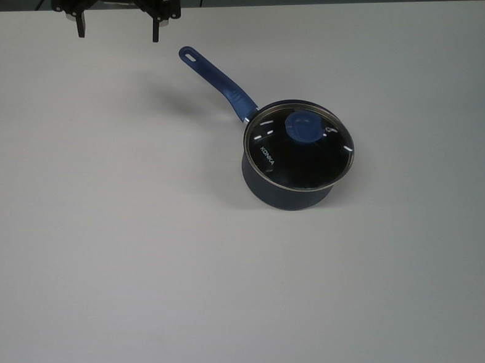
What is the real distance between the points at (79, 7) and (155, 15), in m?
0.089
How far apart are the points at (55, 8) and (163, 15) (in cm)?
12.7
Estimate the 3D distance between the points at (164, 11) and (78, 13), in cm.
10.3
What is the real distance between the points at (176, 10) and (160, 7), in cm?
2.3
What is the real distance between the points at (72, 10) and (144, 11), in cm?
8.6
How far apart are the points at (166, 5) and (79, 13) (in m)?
0.105
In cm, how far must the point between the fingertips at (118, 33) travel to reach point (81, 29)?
4.8
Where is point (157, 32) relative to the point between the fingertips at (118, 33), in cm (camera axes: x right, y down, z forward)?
5.1, 0.2, -1.2
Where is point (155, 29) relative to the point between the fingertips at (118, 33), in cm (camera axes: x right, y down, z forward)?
4.9, 0.3, -2.2
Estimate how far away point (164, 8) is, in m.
0.656
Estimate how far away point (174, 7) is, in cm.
64.4
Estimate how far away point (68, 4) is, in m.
0.648
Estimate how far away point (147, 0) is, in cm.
64.3
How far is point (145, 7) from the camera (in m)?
0.638
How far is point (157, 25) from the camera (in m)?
0.673
